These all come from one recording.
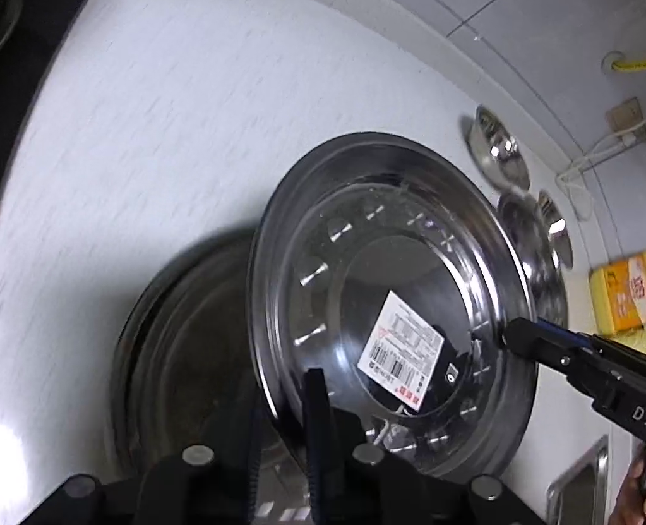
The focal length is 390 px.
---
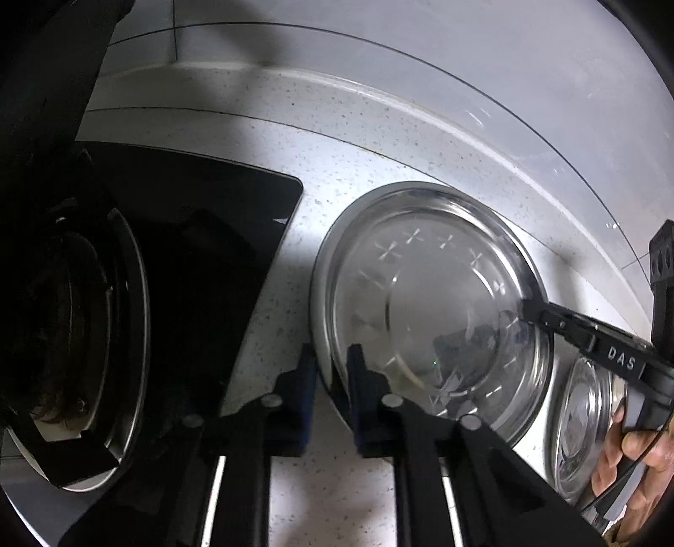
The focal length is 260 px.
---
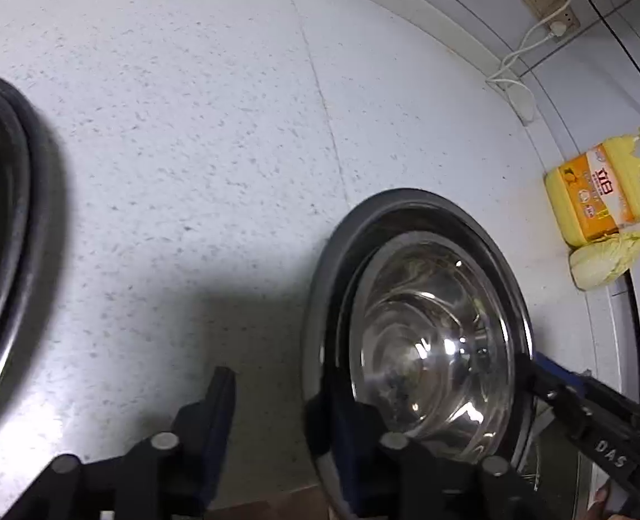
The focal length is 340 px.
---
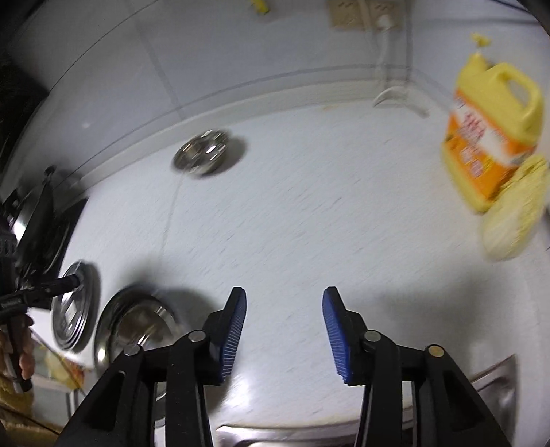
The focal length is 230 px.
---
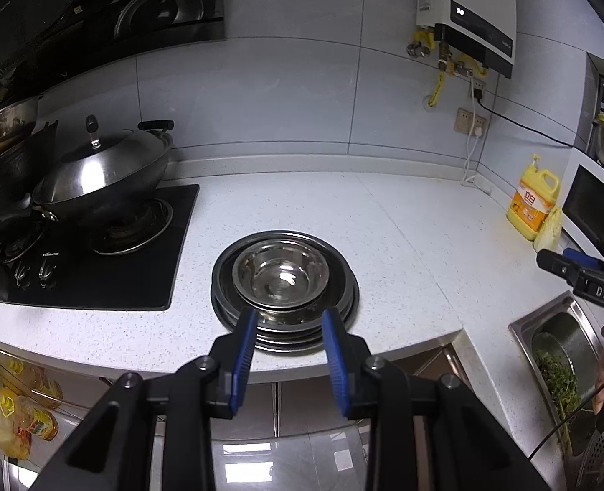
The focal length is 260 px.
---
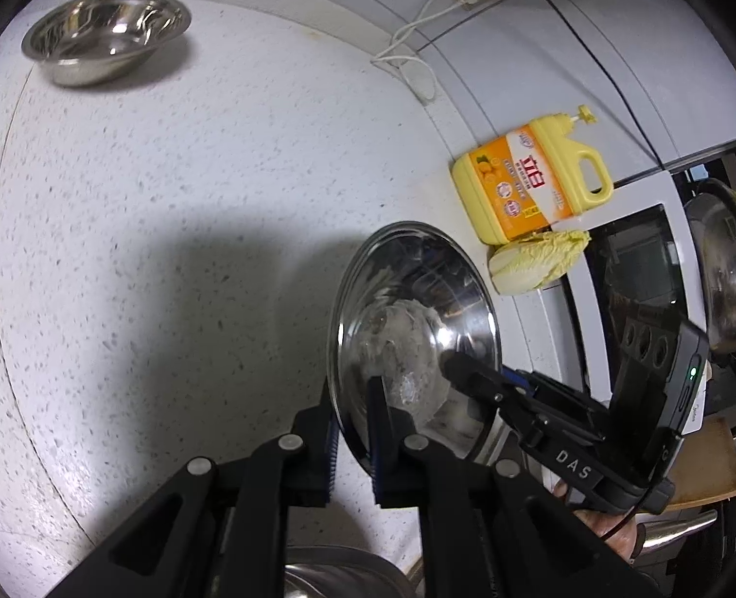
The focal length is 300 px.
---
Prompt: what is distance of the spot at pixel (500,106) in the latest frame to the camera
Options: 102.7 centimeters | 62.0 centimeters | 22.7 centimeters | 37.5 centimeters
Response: 37.5 centimeters

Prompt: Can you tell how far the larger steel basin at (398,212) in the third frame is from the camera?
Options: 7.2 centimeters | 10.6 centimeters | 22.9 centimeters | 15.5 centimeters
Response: 15.5 centimeters

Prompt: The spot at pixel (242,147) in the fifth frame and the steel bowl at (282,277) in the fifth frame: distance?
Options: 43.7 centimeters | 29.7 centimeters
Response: 43.7 centimeters

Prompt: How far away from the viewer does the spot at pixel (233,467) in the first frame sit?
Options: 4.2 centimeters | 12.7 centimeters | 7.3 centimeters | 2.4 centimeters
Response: 7.3 centimeters

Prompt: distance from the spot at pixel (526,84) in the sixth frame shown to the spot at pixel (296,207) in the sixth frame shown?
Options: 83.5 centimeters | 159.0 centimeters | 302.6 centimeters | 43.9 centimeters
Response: 43.9 centimeters

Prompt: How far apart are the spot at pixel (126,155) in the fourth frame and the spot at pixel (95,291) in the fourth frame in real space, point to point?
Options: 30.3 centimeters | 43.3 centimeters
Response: 43.3 centimeters

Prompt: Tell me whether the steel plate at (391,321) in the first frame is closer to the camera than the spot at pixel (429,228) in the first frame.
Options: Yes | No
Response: Yes

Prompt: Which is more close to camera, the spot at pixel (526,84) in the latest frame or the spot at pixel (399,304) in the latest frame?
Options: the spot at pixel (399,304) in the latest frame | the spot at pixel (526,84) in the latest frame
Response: the spot at pixel (399,304) in the latest frame

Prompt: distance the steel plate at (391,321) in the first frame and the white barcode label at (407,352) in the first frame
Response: 1.7 centimeters

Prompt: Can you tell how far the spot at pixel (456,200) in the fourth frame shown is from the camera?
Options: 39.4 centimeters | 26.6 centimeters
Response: 26.6 centimeters

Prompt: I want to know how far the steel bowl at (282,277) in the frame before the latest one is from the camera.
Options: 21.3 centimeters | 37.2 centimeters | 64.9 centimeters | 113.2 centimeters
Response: 37.2 centimeters

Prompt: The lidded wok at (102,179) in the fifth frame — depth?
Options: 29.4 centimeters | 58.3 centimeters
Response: 29.4 centimeters

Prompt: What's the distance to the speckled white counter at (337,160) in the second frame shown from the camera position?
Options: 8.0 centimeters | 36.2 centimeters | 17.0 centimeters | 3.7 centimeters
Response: 17.0 centimeters

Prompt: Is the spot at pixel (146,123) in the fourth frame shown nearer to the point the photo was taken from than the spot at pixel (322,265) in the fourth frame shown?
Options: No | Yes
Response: No

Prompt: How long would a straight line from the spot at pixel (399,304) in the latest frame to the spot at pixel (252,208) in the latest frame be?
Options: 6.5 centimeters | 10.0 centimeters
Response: 10.0 centimeters

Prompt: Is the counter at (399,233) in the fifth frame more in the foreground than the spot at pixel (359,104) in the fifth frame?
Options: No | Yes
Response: Yes

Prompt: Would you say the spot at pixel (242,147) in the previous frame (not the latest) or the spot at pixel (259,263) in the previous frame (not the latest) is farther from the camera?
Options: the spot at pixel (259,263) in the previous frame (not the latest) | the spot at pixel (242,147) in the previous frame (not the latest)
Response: the spot at pixel (242,147) in the previous frame (not the latest)

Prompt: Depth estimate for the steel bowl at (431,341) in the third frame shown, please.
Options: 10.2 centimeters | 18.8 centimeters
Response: 18.8 centimeters

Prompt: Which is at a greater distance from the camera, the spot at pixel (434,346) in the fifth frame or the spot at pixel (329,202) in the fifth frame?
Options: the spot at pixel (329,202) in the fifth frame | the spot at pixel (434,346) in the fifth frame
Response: the spot at pixel (329,202) in the fifth frame

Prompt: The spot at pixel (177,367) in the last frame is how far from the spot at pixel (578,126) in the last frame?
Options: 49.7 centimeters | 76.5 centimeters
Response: 49.7 centimeters

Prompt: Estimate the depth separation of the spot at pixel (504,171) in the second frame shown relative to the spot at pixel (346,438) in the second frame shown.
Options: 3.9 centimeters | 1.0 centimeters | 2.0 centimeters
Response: 3.9 centimeters

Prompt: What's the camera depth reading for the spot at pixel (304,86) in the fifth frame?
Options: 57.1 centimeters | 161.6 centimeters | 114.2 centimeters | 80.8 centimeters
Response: 57.1 centimeters

